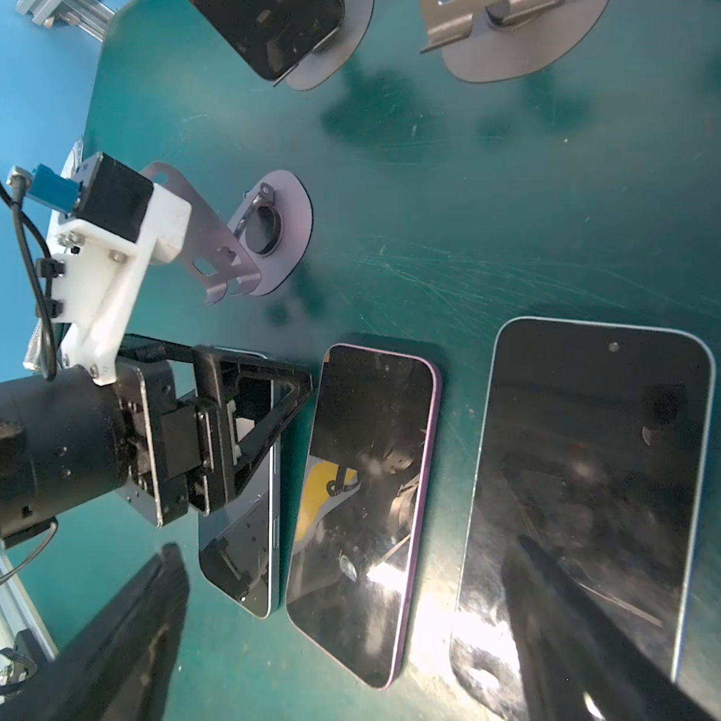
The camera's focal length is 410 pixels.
**Question:** State whether the gripper appears to the left or right of the phone stand seen at (503, 38) in the photo.
**Answer:** left

**Question:** vertically in the picture, does the phone stand seen at (503, 38) go down or up to reach the dark phone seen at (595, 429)?
**Answer:** down

**Question:** On which side of the gripper does the dark phone appear in the picture, right or left?
**Answer:** right

**Question:** Would the gripper's fingertips stop short of the dark phone on a forward move of 0.096 m? Answer yes or no.
**Answer:** no

